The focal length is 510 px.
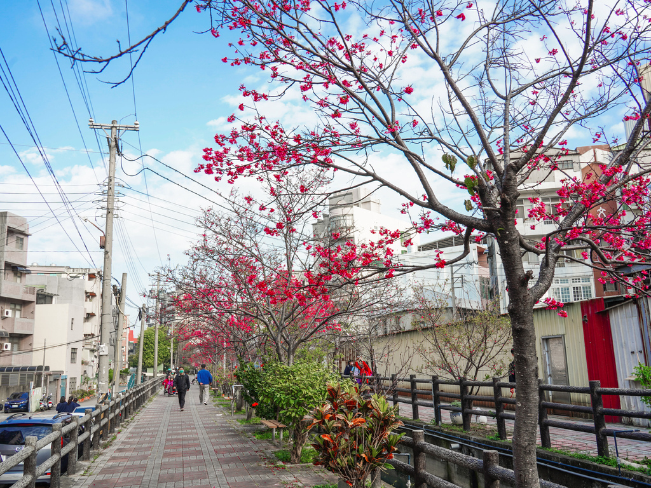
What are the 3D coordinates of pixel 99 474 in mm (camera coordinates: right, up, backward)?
(-3886, -3962, -8688)

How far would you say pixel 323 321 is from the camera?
39.0 ft

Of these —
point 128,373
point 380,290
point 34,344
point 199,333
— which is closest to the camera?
point 380,290

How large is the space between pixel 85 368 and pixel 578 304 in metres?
49.5

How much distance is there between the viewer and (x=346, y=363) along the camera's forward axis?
2528 cm

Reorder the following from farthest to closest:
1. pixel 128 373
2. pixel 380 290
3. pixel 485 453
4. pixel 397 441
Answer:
pixel 128 373, pixel 380 290, pixel 397 441, pixel 485 453

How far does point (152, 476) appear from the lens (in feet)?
27.5

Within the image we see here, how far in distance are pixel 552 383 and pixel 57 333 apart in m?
39.0

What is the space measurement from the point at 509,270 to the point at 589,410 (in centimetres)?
478

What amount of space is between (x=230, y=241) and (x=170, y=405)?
592 inches

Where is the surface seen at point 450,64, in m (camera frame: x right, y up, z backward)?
(1.40, 2.02, -5.68)

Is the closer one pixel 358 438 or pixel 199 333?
pixel 358 438

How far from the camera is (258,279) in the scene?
14070 millimetres

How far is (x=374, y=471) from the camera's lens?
19.6 feet

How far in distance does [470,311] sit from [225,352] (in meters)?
10.5

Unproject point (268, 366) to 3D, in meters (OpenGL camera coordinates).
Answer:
(-1.28, -2.76, -11.38)

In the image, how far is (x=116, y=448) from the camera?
37.2 ft

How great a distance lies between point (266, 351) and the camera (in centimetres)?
1678

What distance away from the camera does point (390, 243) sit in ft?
21.8

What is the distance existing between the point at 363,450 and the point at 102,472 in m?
5.65

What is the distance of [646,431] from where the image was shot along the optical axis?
9664mm

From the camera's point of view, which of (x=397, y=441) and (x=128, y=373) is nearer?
(x=397, y=441)

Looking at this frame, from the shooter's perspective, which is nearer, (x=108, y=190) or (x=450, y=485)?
(x=450, y=485)
